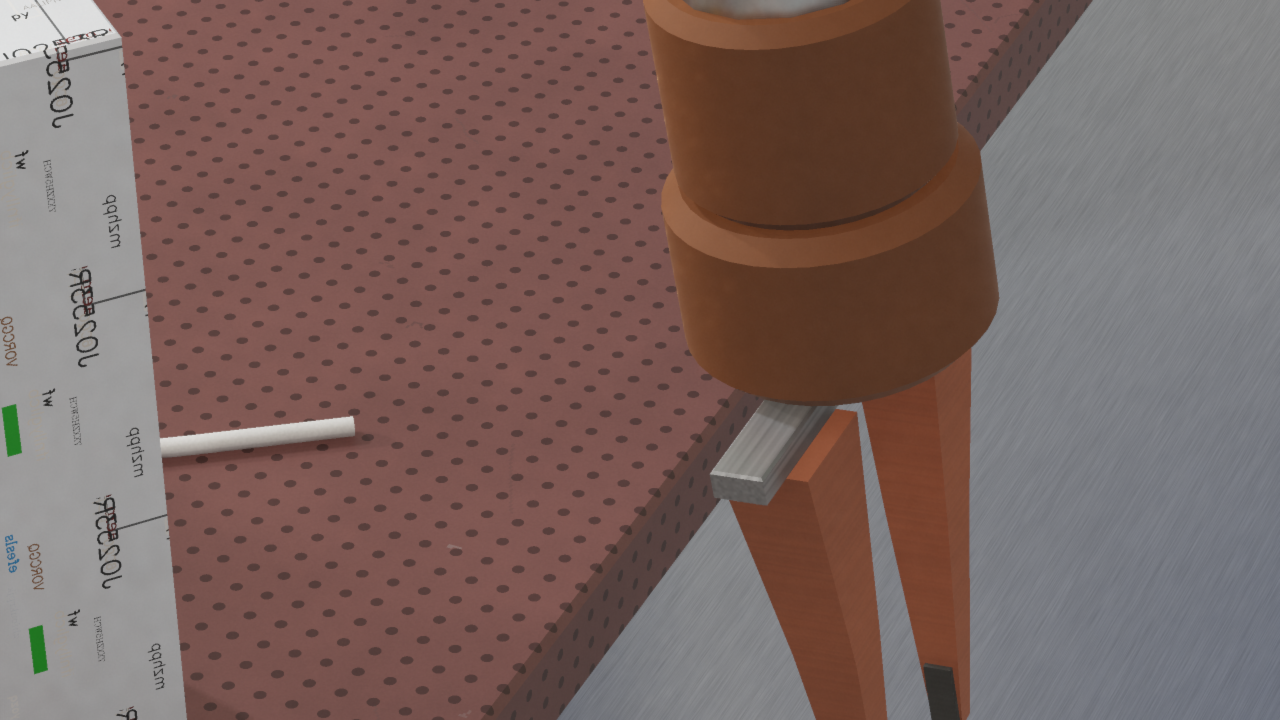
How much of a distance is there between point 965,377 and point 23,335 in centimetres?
19.9

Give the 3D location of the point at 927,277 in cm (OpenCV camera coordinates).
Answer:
(5.0, -1.4, 71.4)

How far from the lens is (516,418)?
3.480 ft

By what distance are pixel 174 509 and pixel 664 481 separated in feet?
0.402

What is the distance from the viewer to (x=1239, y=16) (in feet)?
9.038

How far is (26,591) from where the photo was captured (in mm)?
882

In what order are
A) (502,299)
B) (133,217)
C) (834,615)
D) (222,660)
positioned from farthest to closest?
1. (502,299)
2. (222,660)
3. (133,217)
4. (834,615)

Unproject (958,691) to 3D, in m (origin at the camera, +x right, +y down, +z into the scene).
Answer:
(0.062, 0.065, 0.811)

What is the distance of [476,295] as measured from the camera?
110.8 cm

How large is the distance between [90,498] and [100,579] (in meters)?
0.022

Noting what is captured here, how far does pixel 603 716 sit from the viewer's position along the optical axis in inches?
85.05

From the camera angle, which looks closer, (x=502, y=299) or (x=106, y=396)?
(x=106, y=396)

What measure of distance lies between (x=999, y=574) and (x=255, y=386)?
4.015ft

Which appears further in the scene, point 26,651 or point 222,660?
point 222,660

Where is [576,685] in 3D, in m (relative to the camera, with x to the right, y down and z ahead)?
(-0.015, 0.079, 1.008)

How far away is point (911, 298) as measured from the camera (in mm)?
715

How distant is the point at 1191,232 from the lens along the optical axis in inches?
99.89

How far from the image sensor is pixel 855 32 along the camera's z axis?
68.8cm

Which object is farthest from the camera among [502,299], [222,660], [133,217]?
[502,299]

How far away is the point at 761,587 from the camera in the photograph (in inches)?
88.56

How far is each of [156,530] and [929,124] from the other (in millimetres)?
250

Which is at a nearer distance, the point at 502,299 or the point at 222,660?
the point at 222,660

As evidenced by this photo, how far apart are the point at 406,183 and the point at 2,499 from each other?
306mm
